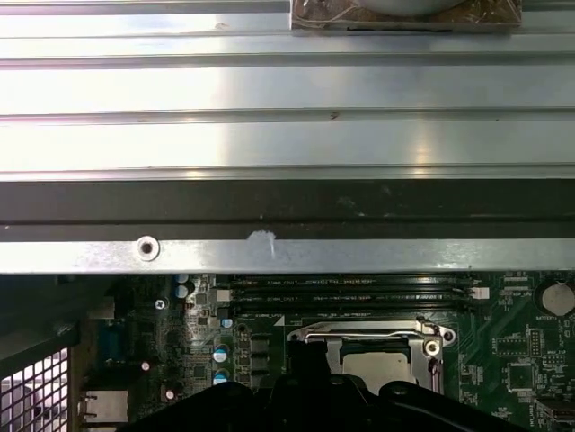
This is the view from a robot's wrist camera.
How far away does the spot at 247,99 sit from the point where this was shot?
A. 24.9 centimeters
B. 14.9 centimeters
A.
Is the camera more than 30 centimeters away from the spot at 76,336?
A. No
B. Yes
A.
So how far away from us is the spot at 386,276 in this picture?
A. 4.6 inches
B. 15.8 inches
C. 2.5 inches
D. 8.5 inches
D.
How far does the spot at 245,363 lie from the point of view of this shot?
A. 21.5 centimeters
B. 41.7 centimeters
A.
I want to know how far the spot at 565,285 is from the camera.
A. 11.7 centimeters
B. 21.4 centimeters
B.
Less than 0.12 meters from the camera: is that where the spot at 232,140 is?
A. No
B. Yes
A.
